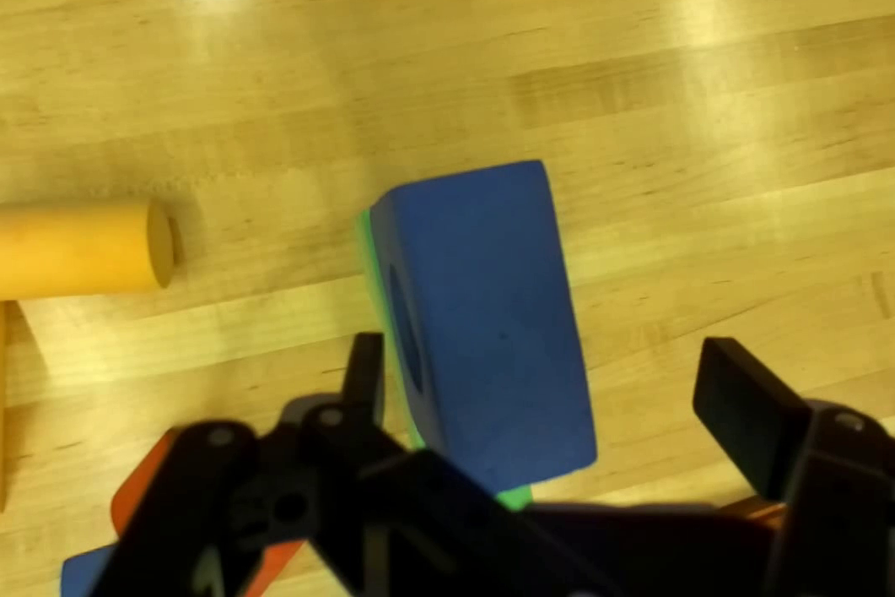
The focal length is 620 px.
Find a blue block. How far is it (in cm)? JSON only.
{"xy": [461, 226], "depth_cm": 13.9}
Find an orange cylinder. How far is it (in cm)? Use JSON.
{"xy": [79, 247], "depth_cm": 23.1}
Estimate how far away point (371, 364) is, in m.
0.138
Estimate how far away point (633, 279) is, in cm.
30.9
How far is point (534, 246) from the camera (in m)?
0.142
